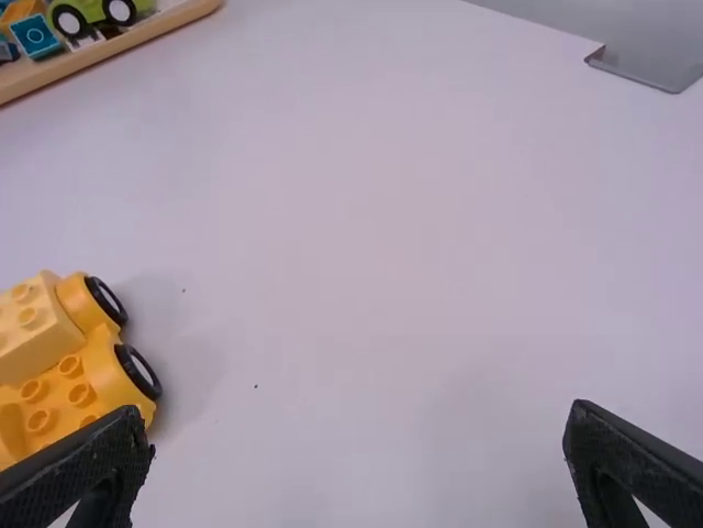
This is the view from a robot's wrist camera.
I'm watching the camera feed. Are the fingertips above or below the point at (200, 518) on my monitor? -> above
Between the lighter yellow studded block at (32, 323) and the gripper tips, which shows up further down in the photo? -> the gripper tips
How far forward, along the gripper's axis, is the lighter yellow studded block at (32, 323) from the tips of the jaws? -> 2.7 inches
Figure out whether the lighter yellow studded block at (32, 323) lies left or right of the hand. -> left
